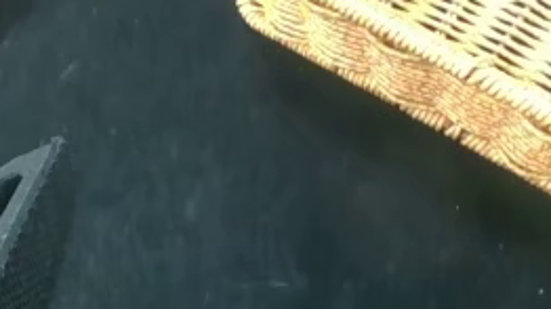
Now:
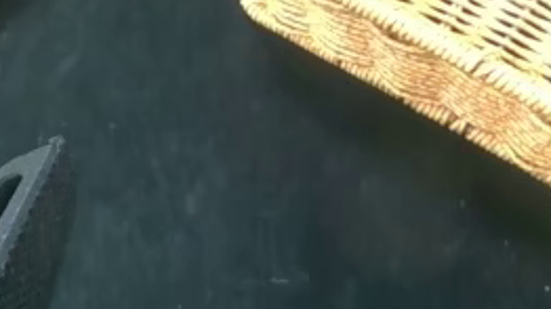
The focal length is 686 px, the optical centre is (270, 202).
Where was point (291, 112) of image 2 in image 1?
[289, 118]
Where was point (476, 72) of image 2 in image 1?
[470, 79]
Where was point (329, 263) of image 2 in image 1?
[326, 267]
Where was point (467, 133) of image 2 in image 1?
[462, 139]
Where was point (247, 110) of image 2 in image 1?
[245, 116]
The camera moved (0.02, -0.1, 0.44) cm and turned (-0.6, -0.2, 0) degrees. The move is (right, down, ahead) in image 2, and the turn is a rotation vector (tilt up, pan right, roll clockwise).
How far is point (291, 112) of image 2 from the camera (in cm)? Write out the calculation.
Match in image 1: (289, 118)
Lens distortion: small
Without the rotation = (289, 118) rotated by (0.6, 0.2, 0) degrees = (291, 111)
Parallax in y = 111 - 112 = -1 px, too small to triangulate
Depth by eye ~ 30.5 cm
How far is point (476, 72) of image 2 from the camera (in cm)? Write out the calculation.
Match in image 1: (470, 79)
Lens distortion: small
Without the rotation = (470, 79) rotated by (0.6, 0.2, 0) degrees = (473, 71)
Parallax in x = 473 - 476 = -3 px, too small to triangulate
Depth by eye ~ 22.3 cm
